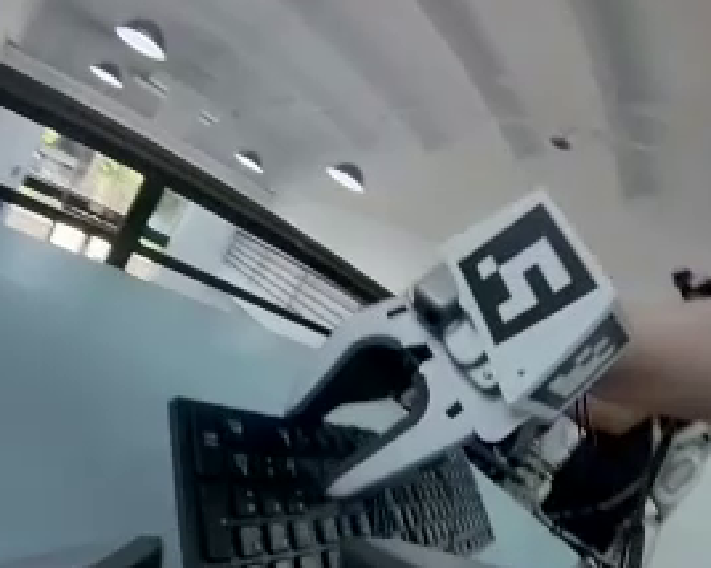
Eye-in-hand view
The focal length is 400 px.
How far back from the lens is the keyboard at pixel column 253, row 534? roughly 16.2 cm
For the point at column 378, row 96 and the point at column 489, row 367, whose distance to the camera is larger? the point at column 378, row 96
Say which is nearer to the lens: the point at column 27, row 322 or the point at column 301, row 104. the point at column 27, row 322
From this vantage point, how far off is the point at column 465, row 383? roughly 21.5 cm
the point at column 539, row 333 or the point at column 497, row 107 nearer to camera the point at column 539, row 333
